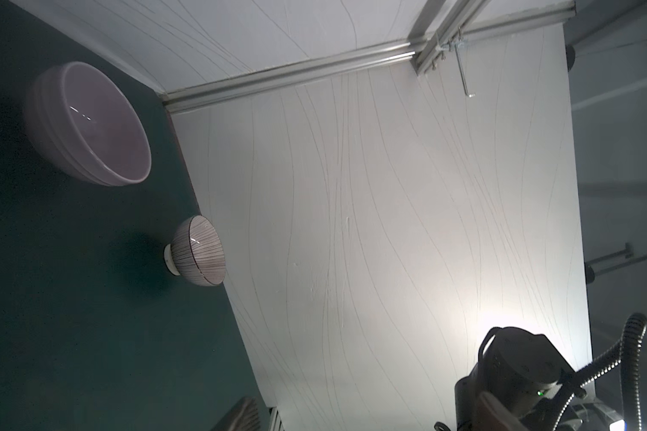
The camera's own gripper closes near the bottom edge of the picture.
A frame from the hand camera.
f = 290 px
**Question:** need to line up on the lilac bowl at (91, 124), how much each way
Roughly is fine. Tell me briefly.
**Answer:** Just 30 cm to the left and 6 cm up.

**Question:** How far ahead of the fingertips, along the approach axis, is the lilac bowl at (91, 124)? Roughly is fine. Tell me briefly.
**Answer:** Roughly 28 cm ahead of the tips.

